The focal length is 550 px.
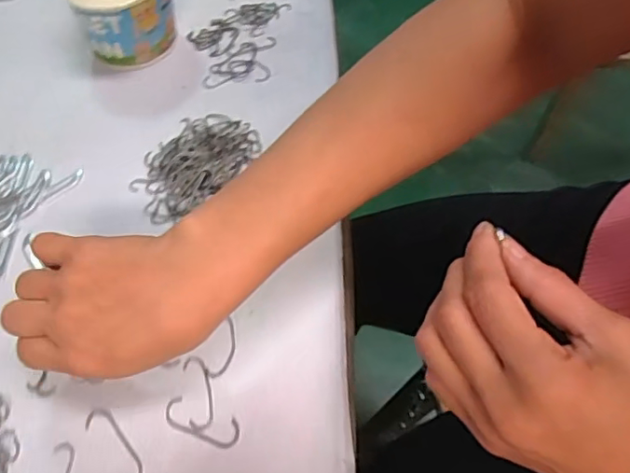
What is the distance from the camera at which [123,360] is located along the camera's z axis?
0.269 m

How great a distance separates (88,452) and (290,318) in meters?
0.141

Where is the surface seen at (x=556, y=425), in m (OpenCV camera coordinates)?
(0.087, 0.068, 0.224)

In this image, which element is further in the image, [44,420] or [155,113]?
[155,113]

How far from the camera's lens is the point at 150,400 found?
33.1 centimetres

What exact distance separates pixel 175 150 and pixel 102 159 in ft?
0.193

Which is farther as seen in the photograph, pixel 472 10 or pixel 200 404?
pixel 200 404

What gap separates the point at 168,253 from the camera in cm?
26.3

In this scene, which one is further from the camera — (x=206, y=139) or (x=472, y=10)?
(x=206, y=139)

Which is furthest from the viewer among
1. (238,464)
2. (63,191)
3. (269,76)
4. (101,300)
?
(269,76)

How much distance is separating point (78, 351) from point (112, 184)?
0.173 meters

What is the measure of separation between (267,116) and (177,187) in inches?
3.69

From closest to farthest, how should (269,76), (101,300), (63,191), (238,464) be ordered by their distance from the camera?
(101,300), (238,464), (63,191), (269,76)

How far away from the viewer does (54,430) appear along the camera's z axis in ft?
1.045

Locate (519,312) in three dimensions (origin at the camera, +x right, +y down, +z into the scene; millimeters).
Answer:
(80, 29, 237)

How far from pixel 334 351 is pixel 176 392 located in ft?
0.322

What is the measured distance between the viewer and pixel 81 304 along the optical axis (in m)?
0.266

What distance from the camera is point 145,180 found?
1.332ft

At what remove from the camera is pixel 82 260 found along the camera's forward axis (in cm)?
27.4

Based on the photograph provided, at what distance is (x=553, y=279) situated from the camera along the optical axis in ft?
0.839

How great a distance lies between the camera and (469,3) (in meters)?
0.277

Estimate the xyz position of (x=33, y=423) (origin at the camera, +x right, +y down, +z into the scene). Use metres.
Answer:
(-0.168, 0.111, 0.320)

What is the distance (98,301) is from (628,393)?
0.225 meters
